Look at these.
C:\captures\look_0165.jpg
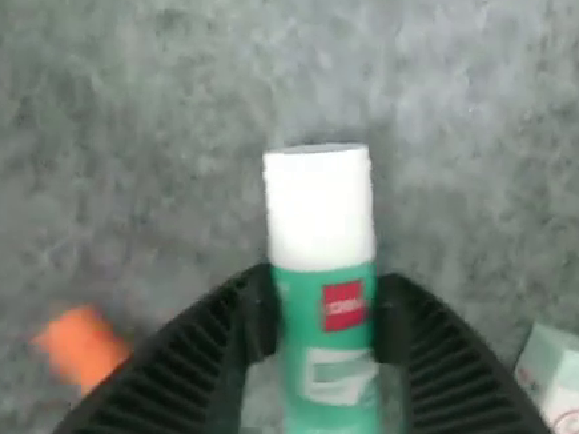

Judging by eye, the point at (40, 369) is 13.1 centimeters from the camera.
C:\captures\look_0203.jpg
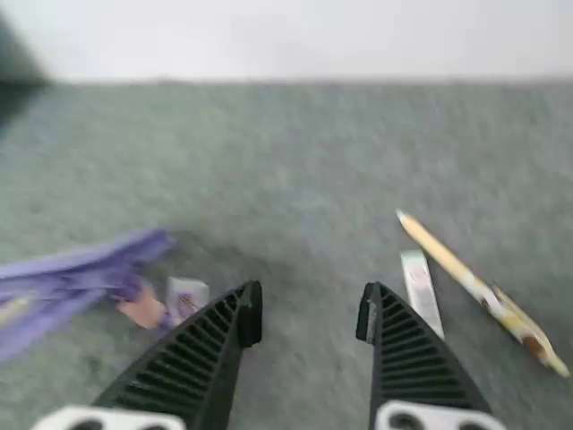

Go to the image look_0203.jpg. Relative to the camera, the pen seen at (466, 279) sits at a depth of 27.3 centimeters.
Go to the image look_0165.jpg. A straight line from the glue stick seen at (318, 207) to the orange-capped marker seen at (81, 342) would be 5.8 centimeters long.
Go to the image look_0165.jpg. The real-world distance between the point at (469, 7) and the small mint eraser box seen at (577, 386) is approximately 7.7 centimeters.
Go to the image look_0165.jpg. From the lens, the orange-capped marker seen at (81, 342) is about 12.6 centimeters away.
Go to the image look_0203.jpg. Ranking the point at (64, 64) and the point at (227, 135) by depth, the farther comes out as the point at (64, 64).
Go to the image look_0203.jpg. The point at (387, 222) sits 31.4 centimeters from the camera.
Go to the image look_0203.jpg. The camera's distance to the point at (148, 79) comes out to 46.7 centimeters.
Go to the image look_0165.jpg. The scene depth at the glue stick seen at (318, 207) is 10.6 centimeters.
